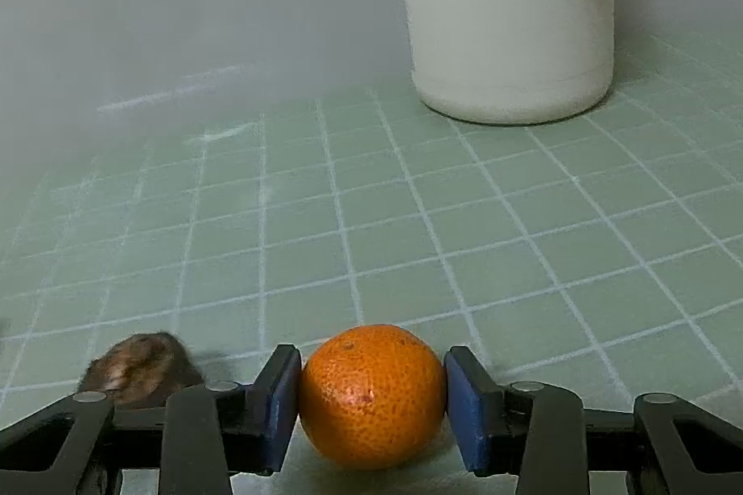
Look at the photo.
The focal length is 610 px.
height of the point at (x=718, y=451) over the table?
Its height is 6.5 cm.
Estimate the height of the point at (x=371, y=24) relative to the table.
Its height is 3.6 cm.
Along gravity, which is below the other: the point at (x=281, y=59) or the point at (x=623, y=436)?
The point at (x=281, y=59) is lower.
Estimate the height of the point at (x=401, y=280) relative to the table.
Its height is 0.0 cm.
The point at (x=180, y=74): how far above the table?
It's 2.7 cm up.
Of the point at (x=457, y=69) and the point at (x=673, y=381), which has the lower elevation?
The point at (x=673, y=381) is lower.
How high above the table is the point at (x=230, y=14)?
Its height is 6.2 cm.
